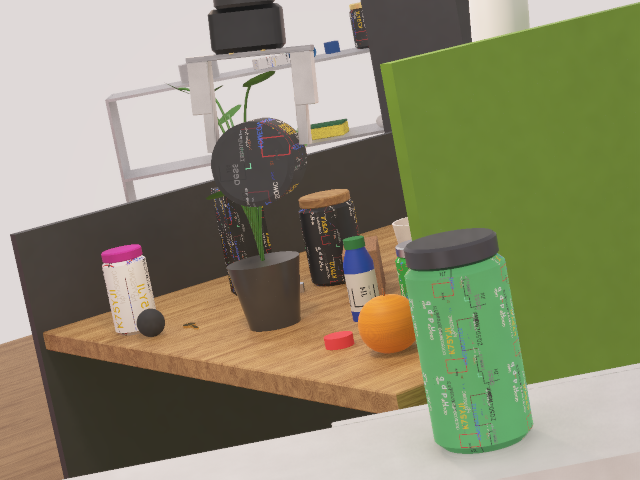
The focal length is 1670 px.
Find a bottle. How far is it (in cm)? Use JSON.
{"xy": [359, 274], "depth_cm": 232.9}
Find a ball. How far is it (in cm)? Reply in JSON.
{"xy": [150, 322], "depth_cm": 248.8}
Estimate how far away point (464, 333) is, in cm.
110.1
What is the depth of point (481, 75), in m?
1.842
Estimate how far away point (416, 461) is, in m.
1.130
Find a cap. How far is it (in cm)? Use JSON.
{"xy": [339, 340], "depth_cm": 220.3}
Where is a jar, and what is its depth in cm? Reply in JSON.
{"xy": [258, 162], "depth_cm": 171.0}
